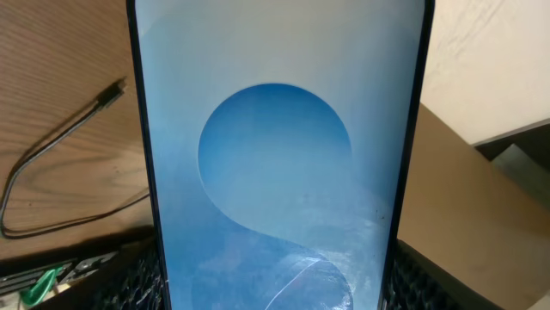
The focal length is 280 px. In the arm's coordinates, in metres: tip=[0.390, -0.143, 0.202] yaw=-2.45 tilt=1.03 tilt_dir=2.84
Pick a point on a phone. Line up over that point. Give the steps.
Phone: at (279, 81)
Going straight down, the gripper lands at: (274, 254)
Offset right in the picture ≈ 0.031 m
Offset up in the picture ≈ 0.036 m
Picture right, in the arm's axes = (cos(yaw), sin(yaw)) = (cos(-2.45), sin(-2.45)) = (-0.770, -0.638)
Picture up, in the arm's axes = (-sin(yaw), cos(yaw)) = (0.638, -0.770)
Move = offset right × picture right + offset up × picture up = 0.031 × (-0.770, -0.638) + 0.036 × (0.638, -0.770) = (-0.001, -0.047) m
Goal = tip + move = (0.390, -0.143) + (-0.001, -0.047) = (0.389, -0.190) m
Distance to move = √((-0.001)² + (-0.047)²) = 0.047 m
Already lined up (within 0.02 m)? 0.047 ≥ 0.02, so no
